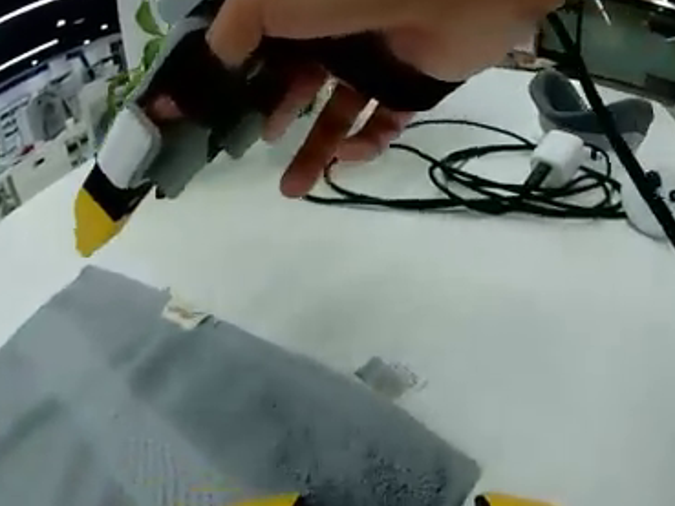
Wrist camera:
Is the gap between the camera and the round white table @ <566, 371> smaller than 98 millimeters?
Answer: no
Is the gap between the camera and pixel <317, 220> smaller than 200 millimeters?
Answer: no
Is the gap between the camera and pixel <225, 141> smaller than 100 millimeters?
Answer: no
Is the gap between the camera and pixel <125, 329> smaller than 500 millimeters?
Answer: yes
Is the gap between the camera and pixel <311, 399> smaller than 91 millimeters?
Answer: no
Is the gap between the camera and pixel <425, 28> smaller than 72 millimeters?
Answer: no
